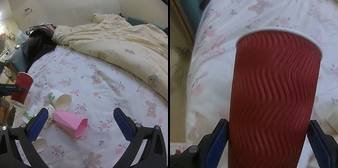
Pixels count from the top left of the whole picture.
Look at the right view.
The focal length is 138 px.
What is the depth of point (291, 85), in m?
0.092
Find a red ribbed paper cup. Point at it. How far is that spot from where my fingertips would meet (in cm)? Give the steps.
Where the fingertips would meet: at (267, 122), depth ≈ 13.1 cm
Red ribbed paper cup: at (273, 104), depth ≈ 9.0 cm
Ahead = object depth − fingertip depth = 9.0 − 13.1 = -4.1 cm
Right of the fingertips ≈ 0.4 cm
Down from the fingertips ≈ -2.3 cm
Straight-line distance = √(ahead² + right² + down²) = √((-4.1)² + 0.4² + (-2.3)²) = 4.7 cm
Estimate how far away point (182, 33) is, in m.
0.310
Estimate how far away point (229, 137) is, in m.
0.101
